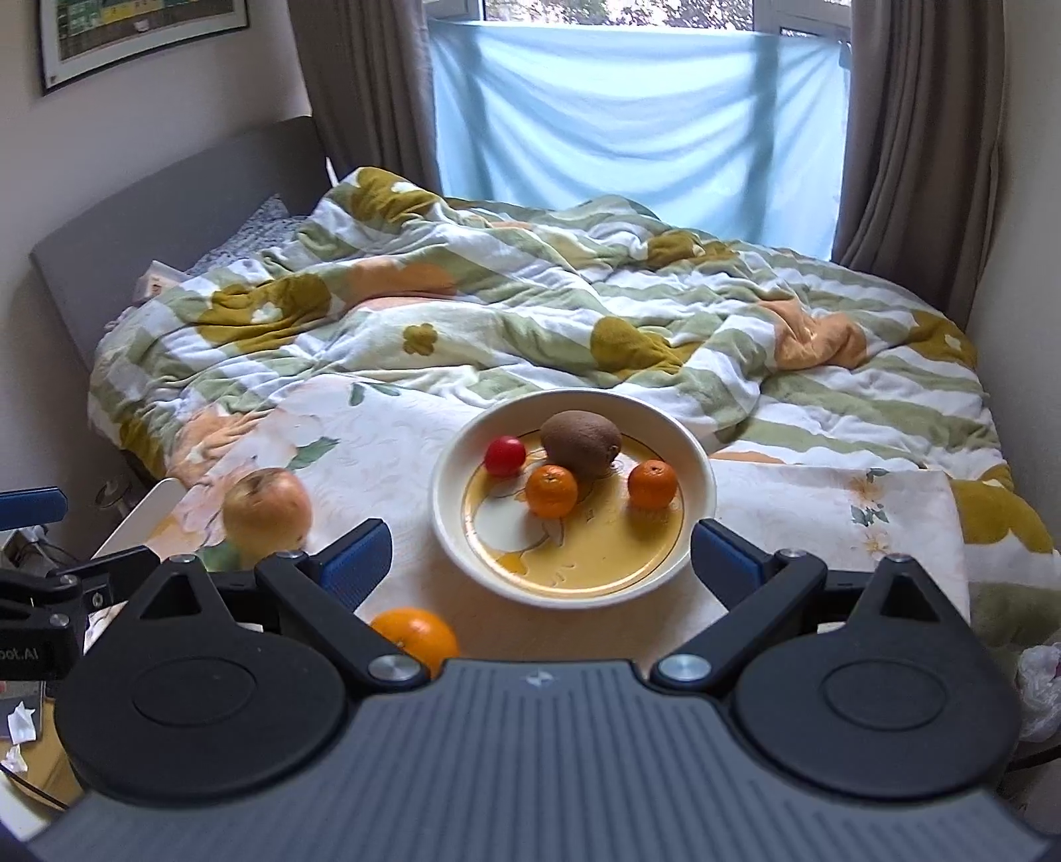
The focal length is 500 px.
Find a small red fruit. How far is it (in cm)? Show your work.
Pixel: (504, 456)
Edge pixels: (497, 478), (513, 437)
Span in the image = √((513 - 497)² + (478 - 437)²) = 44 px
Physical span ≈ 3.3 cm
Depth = focal length · physical span / span in the image = 500 · 3.3 / 44 = 37.5 cm
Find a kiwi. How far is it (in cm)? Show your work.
Pixel: (581, 443)
Edge pixels: (546, 419), (612, 463)
Span in the image = √((612 - 546)² + (463 - 419)²) = 79 px
Physical span ≈ 5.9 cm
Depth = focal length · physical span / span in the image = 500 · 5.9 / 79 = 37.3 cm
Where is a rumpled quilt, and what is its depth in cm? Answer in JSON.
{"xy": [531, 299], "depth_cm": 90.3}
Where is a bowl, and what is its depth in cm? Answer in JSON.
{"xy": [697, 465], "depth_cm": 33.5}
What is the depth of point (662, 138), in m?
1.245
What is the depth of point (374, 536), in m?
0.115
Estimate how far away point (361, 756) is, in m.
0.040
